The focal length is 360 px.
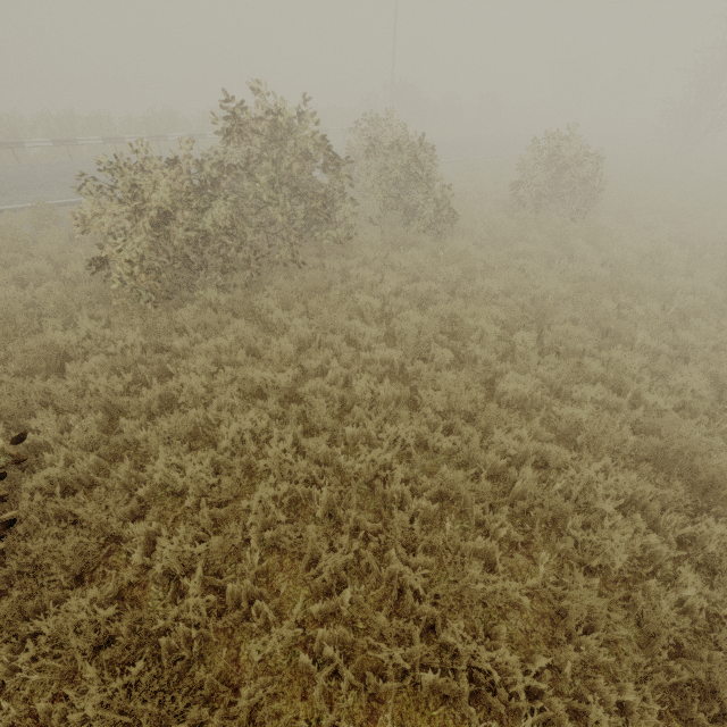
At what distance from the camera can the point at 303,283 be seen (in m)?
7.78

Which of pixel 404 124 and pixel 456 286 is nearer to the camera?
pixel 456 286

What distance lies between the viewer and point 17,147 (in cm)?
1611

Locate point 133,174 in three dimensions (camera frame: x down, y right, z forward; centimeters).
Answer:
(-358, -435, 688)

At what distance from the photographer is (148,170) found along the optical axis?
6.93 metres

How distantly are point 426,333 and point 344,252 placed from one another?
157 inches

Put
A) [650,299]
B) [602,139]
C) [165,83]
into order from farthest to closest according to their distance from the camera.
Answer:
[165,83] → [602,139] → [650,299]

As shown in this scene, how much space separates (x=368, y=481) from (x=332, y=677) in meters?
2.03

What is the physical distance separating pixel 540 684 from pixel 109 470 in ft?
17.1

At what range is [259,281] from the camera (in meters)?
8.41

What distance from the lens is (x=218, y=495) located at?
4.23 meters

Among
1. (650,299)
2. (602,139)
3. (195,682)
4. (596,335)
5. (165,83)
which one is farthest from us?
(165,83)

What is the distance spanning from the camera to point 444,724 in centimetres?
303

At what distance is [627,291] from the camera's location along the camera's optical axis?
8836 millimetres

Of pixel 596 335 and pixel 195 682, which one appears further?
pixel 596 335

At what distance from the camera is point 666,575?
4023 millimetres

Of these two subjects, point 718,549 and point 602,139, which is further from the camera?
point 602,139

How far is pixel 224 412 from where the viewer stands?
16.0ft

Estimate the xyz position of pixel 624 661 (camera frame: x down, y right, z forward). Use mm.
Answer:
(2794, 2443, 3406)

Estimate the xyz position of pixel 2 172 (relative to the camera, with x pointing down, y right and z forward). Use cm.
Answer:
(-766, -1443, 1454)
